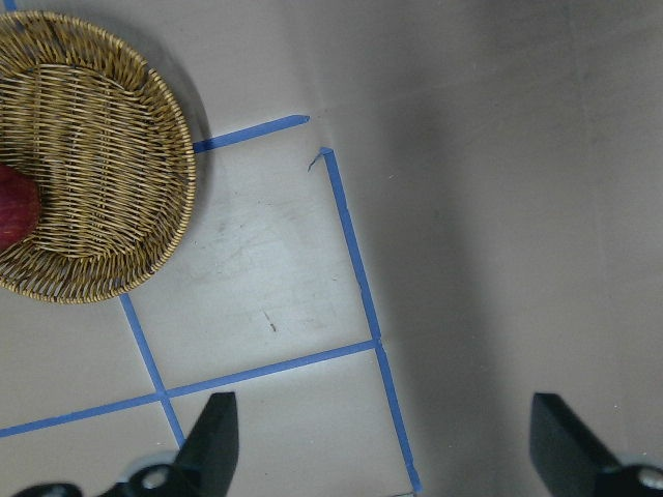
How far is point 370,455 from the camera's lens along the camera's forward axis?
1.715 ft

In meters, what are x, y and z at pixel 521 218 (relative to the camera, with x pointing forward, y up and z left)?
(0.463, 0.027, -0.179)

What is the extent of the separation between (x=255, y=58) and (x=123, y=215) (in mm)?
191

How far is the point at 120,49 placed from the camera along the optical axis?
0.391 meters

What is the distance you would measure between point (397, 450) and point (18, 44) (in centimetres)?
53.1

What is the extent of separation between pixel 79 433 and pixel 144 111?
34.9 cm

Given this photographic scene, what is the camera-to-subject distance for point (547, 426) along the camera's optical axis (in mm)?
133

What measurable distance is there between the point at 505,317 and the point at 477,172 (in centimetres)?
15.1

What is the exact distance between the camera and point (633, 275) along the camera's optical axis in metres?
0.478

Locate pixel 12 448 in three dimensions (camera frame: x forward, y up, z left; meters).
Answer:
(0.517, -0.219, 0.352)

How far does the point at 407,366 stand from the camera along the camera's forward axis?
498 millimetres

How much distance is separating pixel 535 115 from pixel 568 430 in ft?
1.251

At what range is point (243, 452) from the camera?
0.521m

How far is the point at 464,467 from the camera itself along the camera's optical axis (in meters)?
0.528

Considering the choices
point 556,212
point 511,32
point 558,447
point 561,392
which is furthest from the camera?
point 561,392

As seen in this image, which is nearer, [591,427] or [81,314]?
[81,314]

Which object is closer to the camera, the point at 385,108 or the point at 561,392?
the point at 385,108

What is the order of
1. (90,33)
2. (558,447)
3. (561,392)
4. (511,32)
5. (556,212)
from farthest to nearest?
(561,392), (556,212), (511,32), (90,33), (558,447)

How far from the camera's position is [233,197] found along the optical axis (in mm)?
455

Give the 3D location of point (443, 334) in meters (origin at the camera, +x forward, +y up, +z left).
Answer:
(0.490, -0.090, -0.110)

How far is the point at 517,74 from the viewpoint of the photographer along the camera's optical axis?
43.2 cm

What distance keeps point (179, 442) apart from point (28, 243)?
25.5 centimetres

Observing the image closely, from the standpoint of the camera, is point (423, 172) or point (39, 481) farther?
point (39, 481)
